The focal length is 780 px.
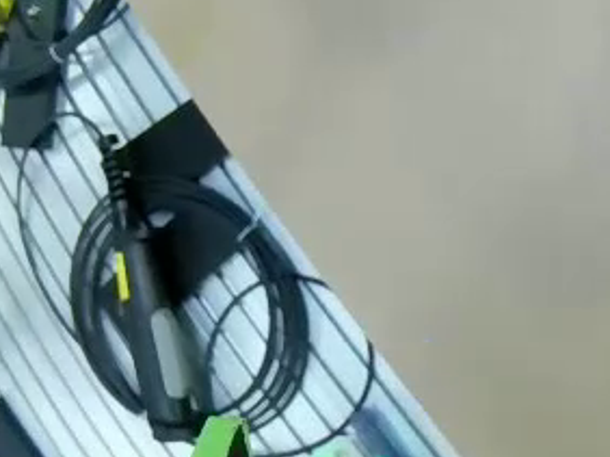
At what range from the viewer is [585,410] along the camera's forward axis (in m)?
0.41

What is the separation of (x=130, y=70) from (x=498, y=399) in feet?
1.41

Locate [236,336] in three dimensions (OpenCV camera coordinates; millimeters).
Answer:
(-56, 86, 627)

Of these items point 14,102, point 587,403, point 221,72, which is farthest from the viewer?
point 14,102

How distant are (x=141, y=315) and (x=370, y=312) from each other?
0.23 metres

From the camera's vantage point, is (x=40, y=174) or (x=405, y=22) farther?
(x=40, y=174)

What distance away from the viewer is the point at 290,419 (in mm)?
627

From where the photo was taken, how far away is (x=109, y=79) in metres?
0.69

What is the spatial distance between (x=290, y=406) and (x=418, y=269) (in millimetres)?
233

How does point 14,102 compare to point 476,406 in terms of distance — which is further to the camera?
point 14,102

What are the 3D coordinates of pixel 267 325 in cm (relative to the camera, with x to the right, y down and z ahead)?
(-3.1, 7.6, 61.5)

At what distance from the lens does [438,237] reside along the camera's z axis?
17.02 inches

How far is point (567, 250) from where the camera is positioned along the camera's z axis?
0.40m

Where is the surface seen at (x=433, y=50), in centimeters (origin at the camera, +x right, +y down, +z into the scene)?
(6.8, -9.6, 41.6)

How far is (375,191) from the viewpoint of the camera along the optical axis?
1.454ft

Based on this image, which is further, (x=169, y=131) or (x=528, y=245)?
(x=169, y=131)

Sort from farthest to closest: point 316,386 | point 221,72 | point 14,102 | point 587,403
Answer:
point 14,102 → point 316,386 → point 221,72 → point 587,403

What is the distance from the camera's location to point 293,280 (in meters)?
0.60

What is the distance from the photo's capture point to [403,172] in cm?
43.5

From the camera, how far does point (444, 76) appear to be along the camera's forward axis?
0.42 metres

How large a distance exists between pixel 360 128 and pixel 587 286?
154 millimetres

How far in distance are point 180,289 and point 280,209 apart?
0.627 ft

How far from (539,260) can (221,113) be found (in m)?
0.21
